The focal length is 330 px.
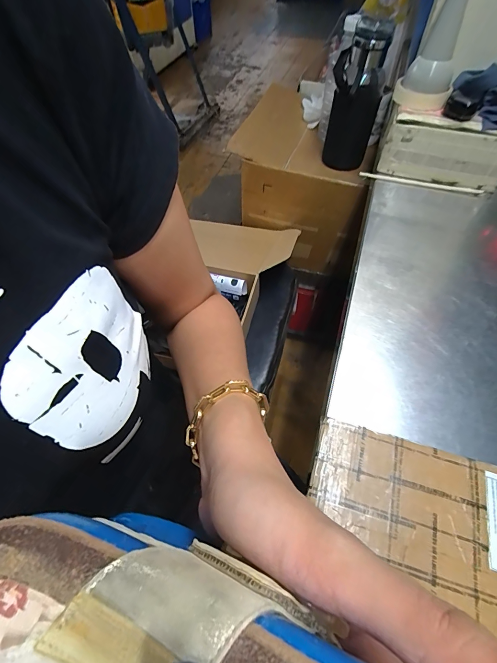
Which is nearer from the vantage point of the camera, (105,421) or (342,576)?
(342,576)

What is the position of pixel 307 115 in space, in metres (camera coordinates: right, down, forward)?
(0.153, -0.564, 0.858)

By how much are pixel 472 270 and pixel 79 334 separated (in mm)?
486

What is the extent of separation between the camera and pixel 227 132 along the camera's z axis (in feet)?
7.98

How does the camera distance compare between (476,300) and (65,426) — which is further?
(476,300)

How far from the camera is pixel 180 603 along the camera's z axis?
89 millimetres

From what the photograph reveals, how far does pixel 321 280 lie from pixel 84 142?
2.929ft

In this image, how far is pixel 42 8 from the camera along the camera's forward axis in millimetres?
118

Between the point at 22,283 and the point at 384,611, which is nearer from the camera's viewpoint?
the point at 384,611

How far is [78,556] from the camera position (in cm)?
9.9

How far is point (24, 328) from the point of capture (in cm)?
15.1

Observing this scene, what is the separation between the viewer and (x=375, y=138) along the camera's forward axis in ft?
2.65

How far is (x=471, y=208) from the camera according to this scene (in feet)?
1.83

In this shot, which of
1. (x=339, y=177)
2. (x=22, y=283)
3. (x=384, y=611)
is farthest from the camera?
(x=339, y=177)

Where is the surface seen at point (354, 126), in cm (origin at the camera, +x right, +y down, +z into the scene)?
(21.8, -42.3, 67.9)

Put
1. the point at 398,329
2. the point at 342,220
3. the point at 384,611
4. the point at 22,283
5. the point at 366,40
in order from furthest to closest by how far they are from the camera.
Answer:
the point at 342,220 → the point at 366,40 → the point at 398,329 → the point at 22,283 → the point at 384,611

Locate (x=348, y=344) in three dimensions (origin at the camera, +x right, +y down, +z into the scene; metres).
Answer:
(0.117, 0.015, 0.382)

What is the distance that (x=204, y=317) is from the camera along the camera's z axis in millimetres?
289

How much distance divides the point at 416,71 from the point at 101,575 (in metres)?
0.70

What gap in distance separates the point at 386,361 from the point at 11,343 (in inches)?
13.43

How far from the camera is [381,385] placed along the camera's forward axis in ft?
1.15

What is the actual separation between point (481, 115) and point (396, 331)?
15.81 inches

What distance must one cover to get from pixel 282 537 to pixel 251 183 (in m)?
0.81
